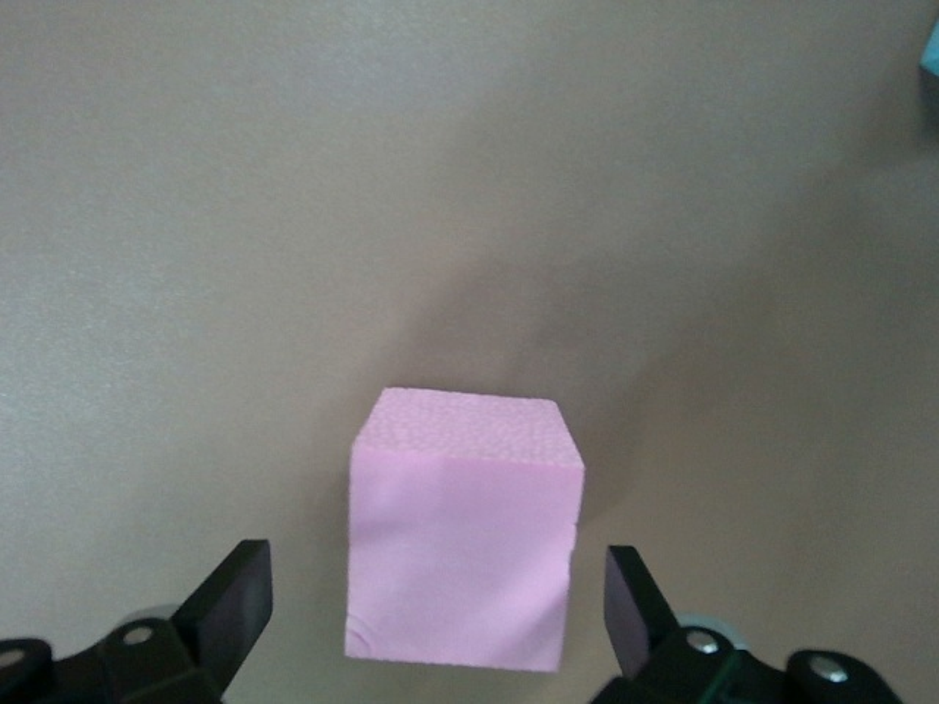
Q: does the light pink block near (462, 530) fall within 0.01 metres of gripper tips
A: No
